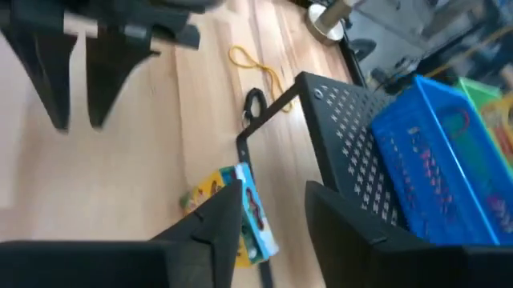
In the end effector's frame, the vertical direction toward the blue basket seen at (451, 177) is down.
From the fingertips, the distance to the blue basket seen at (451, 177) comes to 149 millimetres.
